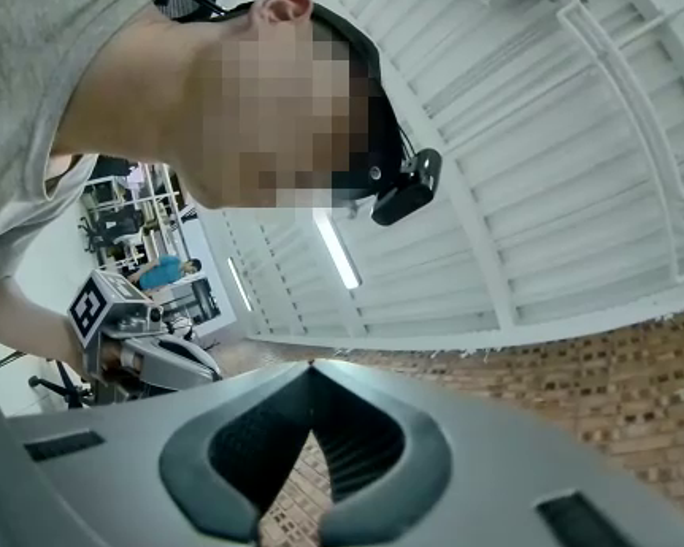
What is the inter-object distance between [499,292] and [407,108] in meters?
1.512

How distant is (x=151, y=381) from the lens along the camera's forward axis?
17.7 cm

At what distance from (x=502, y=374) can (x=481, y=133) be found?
1512 mm

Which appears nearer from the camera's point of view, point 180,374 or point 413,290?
point 180,374

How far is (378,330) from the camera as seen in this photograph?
2.901 m

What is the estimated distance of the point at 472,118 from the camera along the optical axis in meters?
1.356

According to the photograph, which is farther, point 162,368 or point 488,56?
point 488,56

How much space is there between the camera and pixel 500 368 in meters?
1.282

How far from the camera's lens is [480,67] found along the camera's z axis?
1.163m

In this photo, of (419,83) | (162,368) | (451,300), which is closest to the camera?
(162,368)

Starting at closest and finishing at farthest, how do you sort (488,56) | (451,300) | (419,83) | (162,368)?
(162,368) → (488,56) → (419,83) → (451,300)

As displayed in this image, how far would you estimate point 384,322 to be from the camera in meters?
2.780

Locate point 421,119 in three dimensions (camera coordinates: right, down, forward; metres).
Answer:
(0.614, -1.104, 1.514)

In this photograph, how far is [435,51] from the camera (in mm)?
1278

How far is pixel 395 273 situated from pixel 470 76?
1.814 metres

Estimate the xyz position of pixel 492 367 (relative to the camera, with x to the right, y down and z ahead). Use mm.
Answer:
(928, 584, 1342)

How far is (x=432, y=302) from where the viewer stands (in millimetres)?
2262

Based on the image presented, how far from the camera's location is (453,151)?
1.530 m

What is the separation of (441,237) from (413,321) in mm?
965

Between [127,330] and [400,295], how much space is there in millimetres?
2462

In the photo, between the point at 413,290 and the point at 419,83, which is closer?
the point at 419,83

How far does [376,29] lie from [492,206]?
1.760 meters

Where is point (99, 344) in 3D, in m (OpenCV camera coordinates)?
(-0.232, 0.079, 0.160)
